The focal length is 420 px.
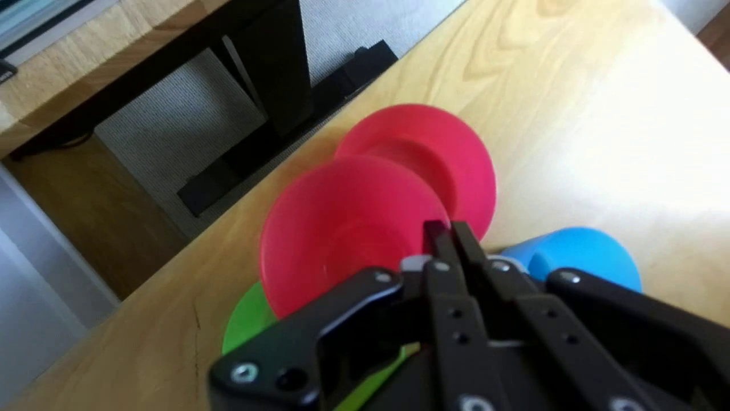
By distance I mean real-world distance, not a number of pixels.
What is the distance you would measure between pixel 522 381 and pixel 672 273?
0.34m

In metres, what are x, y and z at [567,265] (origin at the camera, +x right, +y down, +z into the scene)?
(0.118, 0.035, 0.248)

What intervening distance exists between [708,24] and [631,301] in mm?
1611

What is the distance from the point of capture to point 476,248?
143 millimetres

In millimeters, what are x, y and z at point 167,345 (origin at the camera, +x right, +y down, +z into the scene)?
(-150, 104, 313)

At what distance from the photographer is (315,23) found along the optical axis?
1165 millimetres

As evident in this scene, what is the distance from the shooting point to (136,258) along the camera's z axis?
106.7 centimetres

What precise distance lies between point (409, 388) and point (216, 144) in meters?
1.11

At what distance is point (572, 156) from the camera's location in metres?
0.35

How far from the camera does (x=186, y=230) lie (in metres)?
1.08

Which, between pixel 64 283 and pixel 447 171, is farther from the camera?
pixel 64 283

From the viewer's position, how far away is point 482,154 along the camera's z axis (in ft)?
0.99

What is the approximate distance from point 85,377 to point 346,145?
10.04 inches

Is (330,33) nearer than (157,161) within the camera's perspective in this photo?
No

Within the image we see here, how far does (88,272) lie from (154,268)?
0.487 ft

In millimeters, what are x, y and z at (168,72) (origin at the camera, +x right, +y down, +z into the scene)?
(-212, -144, 446)

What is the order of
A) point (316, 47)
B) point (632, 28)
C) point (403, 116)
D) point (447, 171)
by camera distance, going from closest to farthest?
point (403, 116) < point (447, 171) < point (632, 28) < point (316, 47)

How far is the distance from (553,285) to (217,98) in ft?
3.71

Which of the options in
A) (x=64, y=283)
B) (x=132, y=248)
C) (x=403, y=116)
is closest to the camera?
(x=403, y=116)

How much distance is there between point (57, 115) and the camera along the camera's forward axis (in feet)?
1.23

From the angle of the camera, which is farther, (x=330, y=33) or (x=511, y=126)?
(x=330, y=33)

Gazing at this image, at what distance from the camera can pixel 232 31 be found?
464 mm

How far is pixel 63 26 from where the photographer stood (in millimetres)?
348
